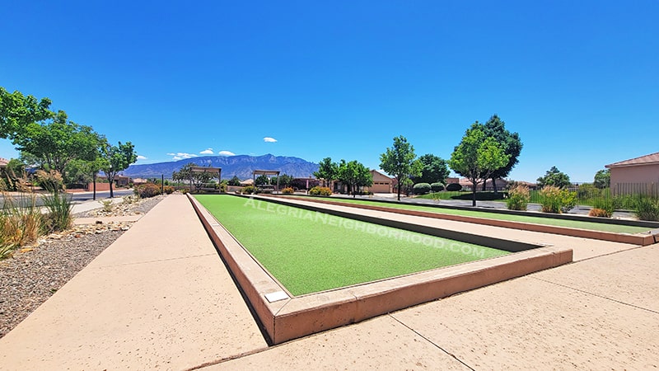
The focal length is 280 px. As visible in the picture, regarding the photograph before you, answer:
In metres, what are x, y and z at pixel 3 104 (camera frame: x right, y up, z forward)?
(-15.90, 3.96, 13.55)

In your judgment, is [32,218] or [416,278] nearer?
[416,278]

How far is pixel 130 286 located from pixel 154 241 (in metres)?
3.01

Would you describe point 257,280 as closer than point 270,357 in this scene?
No

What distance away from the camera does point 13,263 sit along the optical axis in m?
4.44

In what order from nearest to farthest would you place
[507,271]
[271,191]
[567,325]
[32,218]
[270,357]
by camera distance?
[270,357] → [567,325] → [507,271] → [32,218] → [271,191]

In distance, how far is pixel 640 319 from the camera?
2551mm

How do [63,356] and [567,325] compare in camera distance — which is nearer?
[63,356]

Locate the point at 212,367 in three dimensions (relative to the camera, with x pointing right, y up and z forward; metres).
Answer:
(-0.79, -1.23, 1.88)

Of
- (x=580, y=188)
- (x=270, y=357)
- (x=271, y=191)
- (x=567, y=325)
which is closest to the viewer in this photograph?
(x=270, y=357)

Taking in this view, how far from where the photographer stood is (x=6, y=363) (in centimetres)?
197

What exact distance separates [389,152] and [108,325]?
88.4 ft

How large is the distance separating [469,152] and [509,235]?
14299 mm

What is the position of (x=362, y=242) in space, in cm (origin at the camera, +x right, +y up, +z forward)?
(68, -116, 562)

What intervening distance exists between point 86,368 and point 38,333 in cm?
97

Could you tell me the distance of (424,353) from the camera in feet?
6.55

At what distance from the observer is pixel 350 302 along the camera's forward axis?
2424 millimetres

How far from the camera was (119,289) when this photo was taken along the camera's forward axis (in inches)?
134

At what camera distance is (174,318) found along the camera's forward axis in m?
2.62

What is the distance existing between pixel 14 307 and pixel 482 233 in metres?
8.07

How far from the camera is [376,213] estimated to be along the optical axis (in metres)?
12.4

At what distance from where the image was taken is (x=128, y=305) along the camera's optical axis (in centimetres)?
294

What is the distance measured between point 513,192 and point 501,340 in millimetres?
12566
